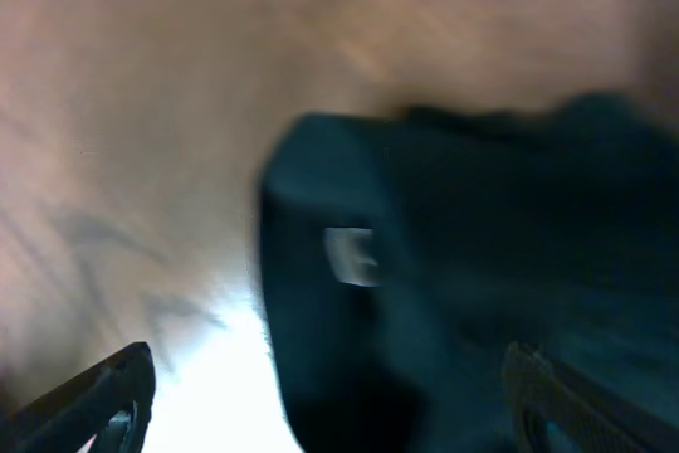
- Does the black garment located at (548, 220) lie left or right of the jaws?
[A] right [B] left
- A
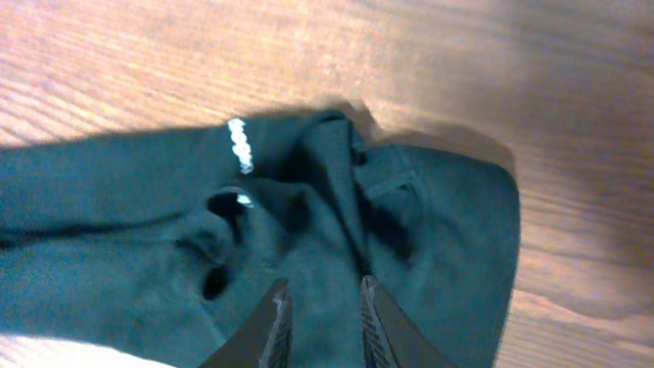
- Does the black garment located at (144, 261) lie left or right of the jaws?
[A] right [B] left
- B
